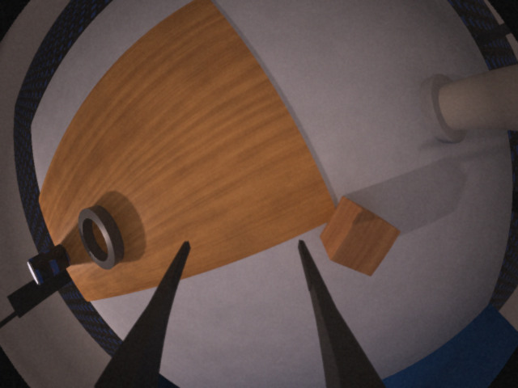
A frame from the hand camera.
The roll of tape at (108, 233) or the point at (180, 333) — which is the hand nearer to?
The roll of tape.

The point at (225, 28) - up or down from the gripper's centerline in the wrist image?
Up.

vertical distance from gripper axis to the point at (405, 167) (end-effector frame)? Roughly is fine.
Up 4 cm.

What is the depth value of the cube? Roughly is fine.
14 cm.

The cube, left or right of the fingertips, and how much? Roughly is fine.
Right 9 cm.

